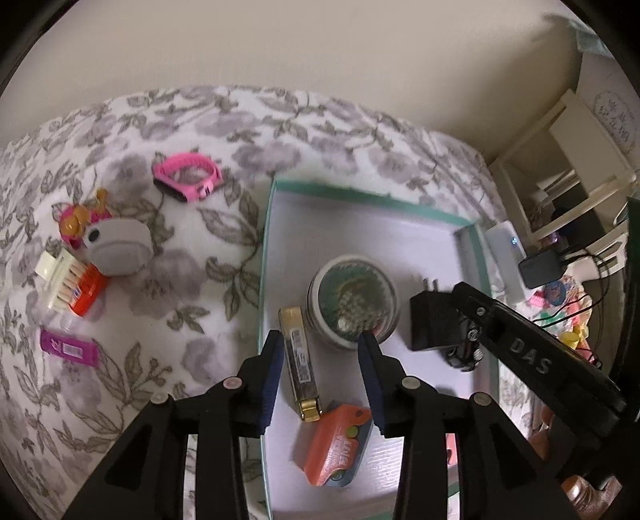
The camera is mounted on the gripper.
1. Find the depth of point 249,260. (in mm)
194 mm
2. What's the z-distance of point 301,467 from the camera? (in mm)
148 mm
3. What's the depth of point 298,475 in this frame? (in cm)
14.5 cm
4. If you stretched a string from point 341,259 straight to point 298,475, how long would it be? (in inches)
6.8 in
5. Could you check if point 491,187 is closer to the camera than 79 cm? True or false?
true
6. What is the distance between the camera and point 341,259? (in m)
0.174 m
